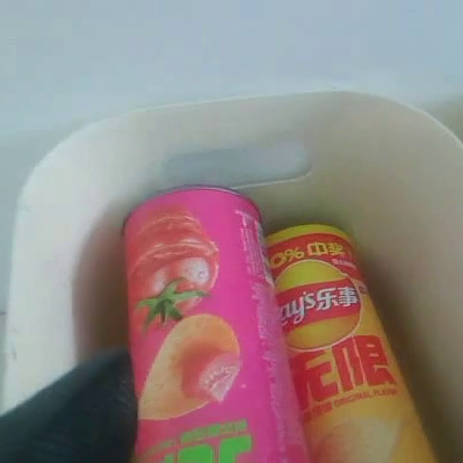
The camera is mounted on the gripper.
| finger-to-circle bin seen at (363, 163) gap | 17.0 cm. |
